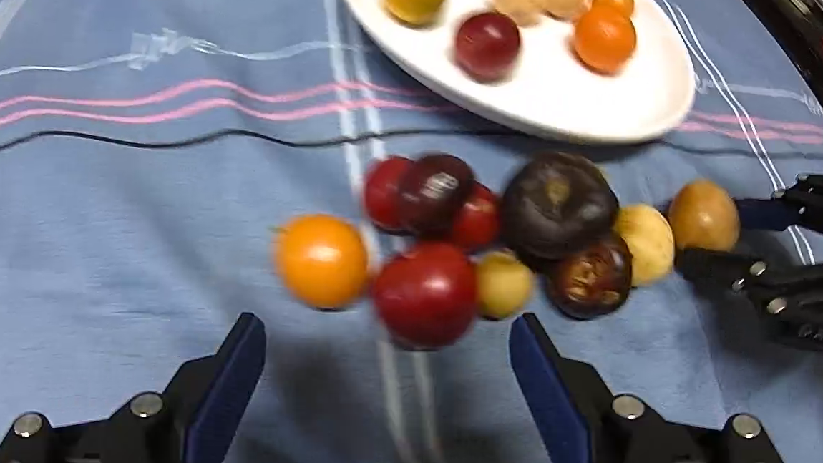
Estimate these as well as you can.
Q: Answer up or down. In the frame, which way is the tan round fruit near (704, 217) from the red fruit near (424, 295)?
A: up
Q: which direction does the tan round fruit near (704, 217) need to be dragged to reach the orange fruit near (321, 260), right or left?
A: left
Q: To place the red fruit near (424, 295) at the tan round fruit near (704, 217), which direction across the image would it travel, left or right?
A: right
Q: With an aperture of 2.5 centimetres, is the gripper wide enough for the orange fruit near (321, 260)?
A: no
Q: For grasp planning: is the width of the red fruit near (424, 295) more than 7 centimetres?
A: no
